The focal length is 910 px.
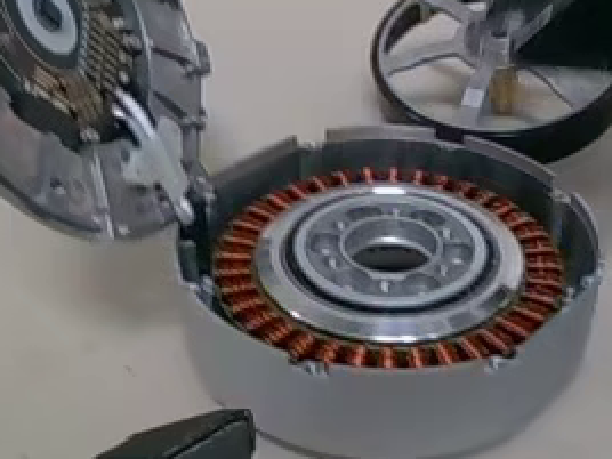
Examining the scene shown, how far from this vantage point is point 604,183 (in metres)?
0.238

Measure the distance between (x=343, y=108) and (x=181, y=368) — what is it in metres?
0.109

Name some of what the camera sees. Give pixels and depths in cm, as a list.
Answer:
- lid [21, 5]: 16.1 cm
- motor housing [387, 266]: 18.3 cm

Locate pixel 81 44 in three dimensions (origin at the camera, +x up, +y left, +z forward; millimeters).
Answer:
(32, 39, 172)

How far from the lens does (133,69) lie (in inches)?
7.28

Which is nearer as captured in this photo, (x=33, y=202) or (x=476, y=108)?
(x=33, y=202)

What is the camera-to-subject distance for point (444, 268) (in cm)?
16.9

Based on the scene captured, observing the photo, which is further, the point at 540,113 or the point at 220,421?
the point at 540,113

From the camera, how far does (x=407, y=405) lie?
0.475ft

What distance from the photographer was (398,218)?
0.182 meters

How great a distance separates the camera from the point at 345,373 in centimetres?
14.2

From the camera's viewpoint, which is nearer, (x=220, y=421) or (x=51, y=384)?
(x=220, y=421)

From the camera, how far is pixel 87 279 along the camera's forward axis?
217 millimetres

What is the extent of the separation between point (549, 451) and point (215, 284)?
7.0 centimetres

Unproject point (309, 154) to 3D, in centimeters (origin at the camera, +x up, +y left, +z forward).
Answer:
(1.6, -0.1, 20.1)

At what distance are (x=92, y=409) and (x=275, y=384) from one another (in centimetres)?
5.4

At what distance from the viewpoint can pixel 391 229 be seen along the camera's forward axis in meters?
0.182

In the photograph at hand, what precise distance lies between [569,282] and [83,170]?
0.092 meters
